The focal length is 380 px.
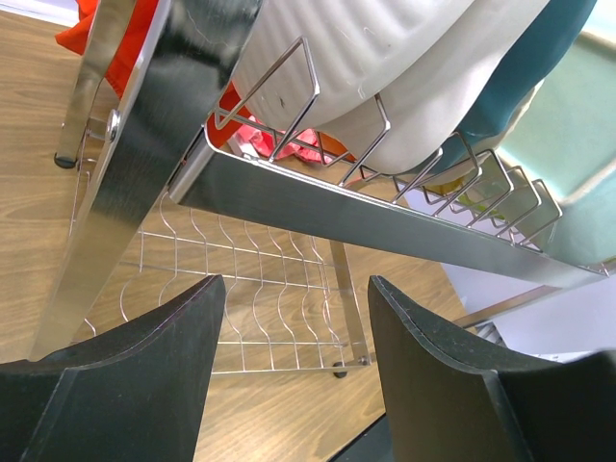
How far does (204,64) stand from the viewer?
8.8 centimetres

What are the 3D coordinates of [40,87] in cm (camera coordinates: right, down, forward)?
(-34.9, -19.2, 48.2)

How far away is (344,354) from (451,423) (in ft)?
1.789

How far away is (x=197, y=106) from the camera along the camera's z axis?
9.8 centimetres

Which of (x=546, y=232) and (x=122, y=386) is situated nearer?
(x=122, y=386)

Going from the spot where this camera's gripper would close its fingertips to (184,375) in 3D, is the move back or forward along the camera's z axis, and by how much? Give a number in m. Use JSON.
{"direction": "back", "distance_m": 0.046}

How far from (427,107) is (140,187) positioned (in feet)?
0.327

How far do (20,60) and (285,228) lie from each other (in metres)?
0.545

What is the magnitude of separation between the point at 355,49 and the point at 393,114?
0.100 ft

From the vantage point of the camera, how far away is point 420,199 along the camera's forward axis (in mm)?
995

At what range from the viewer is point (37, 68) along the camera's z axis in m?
0.490

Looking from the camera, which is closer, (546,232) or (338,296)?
(546,232)

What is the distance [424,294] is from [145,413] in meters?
0.784

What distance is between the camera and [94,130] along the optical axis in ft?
1.600

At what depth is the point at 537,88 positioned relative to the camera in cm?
15.7

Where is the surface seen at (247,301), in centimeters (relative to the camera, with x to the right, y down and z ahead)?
(-8.8, 9.2, 52.6)

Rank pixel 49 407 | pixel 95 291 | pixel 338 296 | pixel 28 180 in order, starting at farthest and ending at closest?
pixel 338 296
pixel 28 180
pixel 95 291
pixel 49 407

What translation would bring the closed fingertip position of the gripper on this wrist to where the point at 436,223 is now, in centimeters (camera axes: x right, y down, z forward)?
(6.1, -2.4, 1.5)

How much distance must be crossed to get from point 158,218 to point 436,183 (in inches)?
15.39

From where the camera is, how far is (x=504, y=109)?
147 mm

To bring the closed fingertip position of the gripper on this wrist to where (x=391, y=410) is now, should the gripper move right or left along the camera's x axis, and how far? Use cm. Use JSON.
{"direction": "right", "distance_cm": 3.0}

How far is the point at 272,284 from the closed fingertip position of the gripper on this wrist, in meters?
0.424

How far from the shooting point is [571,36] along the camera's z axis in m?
0.124

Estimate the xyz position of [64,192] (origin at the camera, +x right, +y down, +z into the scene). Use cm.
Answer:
(-29.0, -5.0, 44.0)

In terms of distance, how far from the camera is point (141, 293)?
1.450ft

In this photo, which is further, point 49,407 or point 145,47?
point 145,47

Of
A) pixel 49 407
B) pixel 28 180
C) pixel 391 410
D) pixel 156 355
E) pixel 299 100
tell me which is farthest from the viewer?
pixel 28 180
